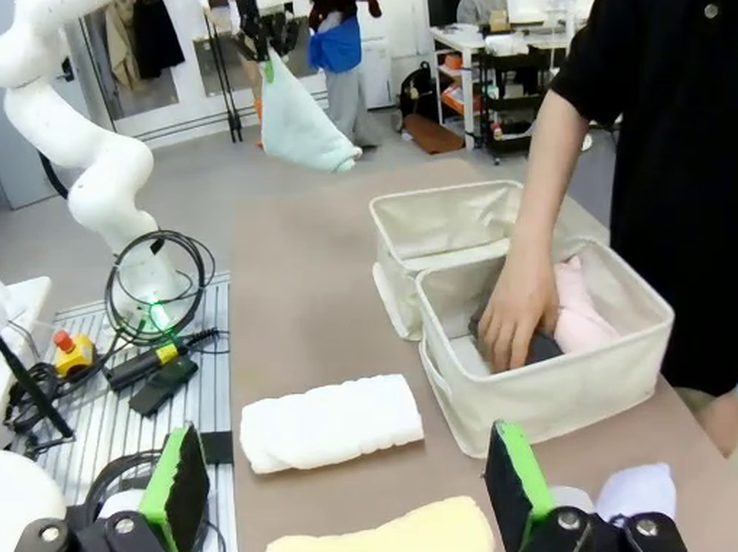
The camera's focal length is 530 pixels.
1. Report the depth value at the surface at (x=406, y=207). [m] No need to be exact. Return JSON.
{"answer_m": 0.9}
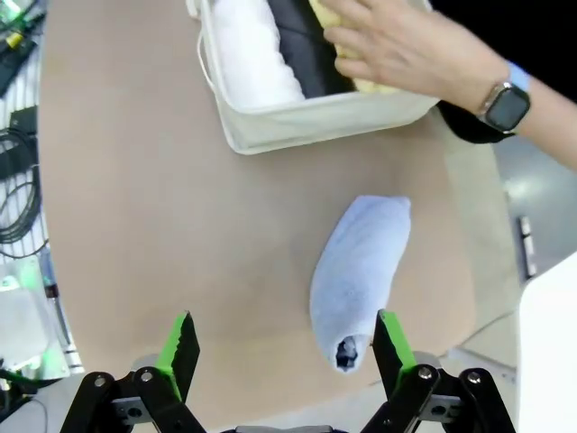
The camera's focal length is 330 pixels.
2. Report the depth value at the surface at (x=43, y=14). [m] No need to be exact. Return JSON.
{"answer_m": 0.5}
